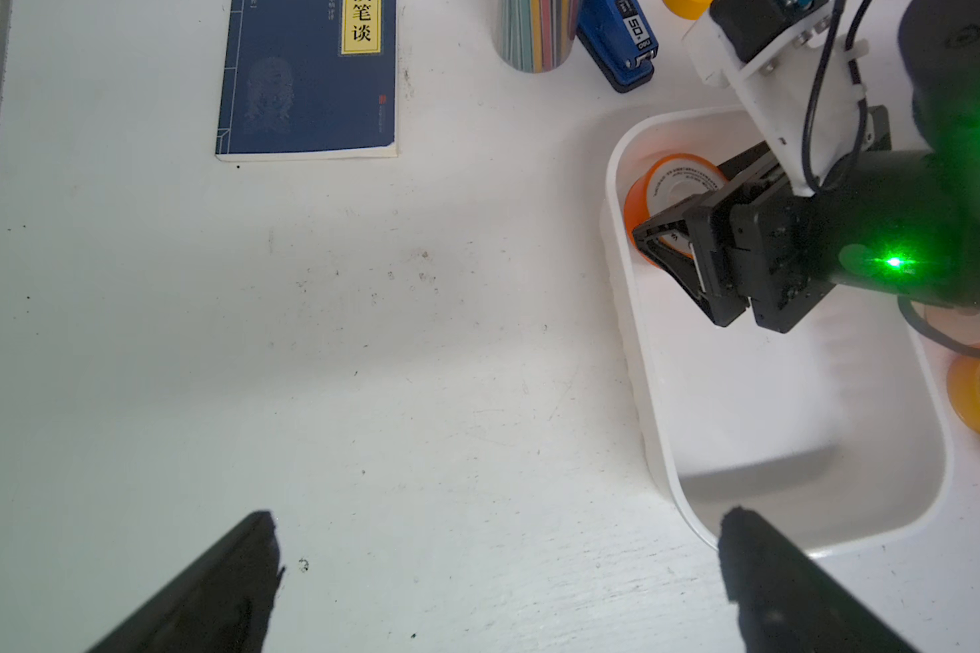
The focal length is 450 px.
Q1. Which sideways move, left or right, gets the gripper away from the white storage box at column 793, row 426?
A1. Left

Q2. which way from the jaws is the orange sealing tape spool at column 682, row 176 in the image, right or left?
A2. Right

